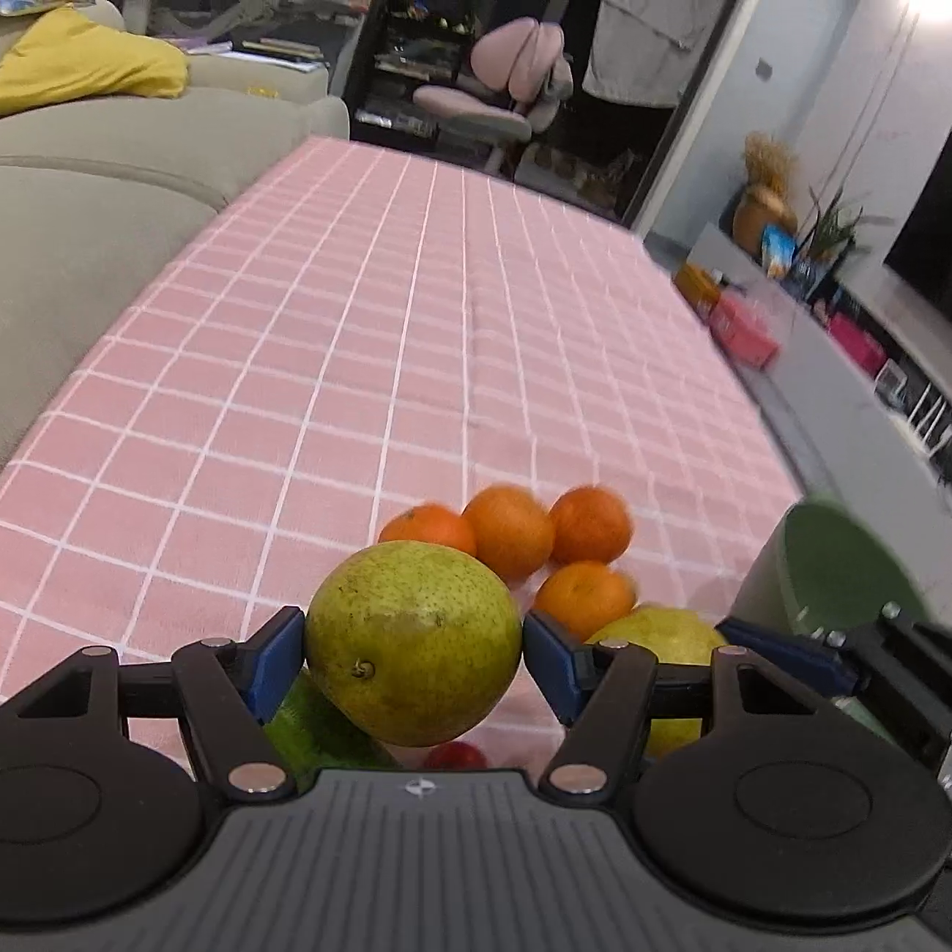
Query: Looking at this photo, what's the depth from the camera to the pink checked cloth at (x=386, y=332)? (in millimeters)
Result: 403
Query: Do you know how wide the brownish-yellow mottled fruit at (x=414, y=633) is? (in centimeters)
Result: 5.6
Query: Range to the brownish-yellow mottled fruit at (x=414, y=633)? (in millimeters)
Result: 129
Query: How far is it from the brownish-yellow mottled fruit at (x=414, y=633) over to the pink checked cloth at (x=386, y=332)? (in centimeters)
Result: 31.5
